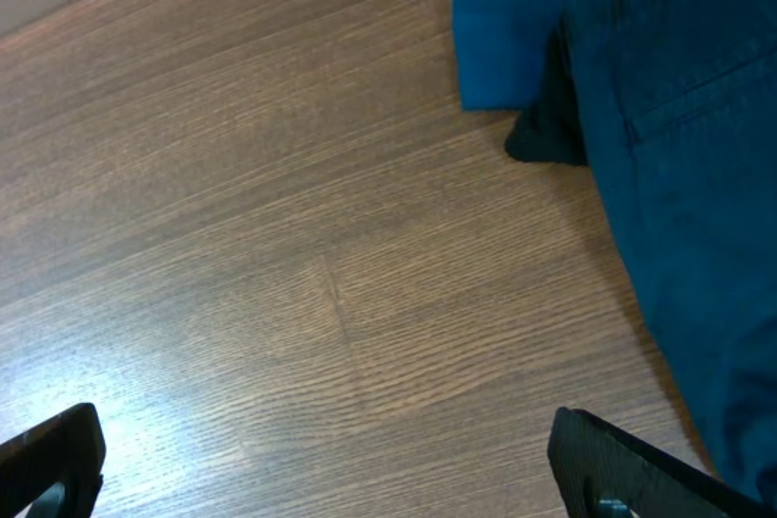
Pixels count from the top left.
Prompt: Suppose you drive the end effector forward by 11 cm. Would you still come up short of the blue garment at <502, 28>? Write 1 for yes and 0 for no.
Response: 1

Prompt: Determine the lateral and vertical displacement of the end effector required to align it with the blue garment at <502, 28> in the gripper's frame. Answer in cm. Answer in a sentence.
Response: The gripper is lined up with the blue garment at <502, 28> once it moves 9.9 cm right and 8.1 cm up.

Prompt: quick check: the dark cloth at <688, 64> left or right of the tool tip
Answer in a sentence.
Response: Aligning the TCP with the dark cloth at <688, 64> requires a shift to the right.

Prompt: Camera distance of the dark cloth at <688, 64>? Answer in cm. Answer in a sentence.
Response: The scene depth at the dark cloth at <688, 64> is 22.3 cm.

Prompt: gripper cam: up or down to line up with the dark cloth at <688, 64>? Answer in a sentence.
Response: As shown by the wrist cam, the gripper reaches the dark cloth at <688, 64> in aim by moving up.

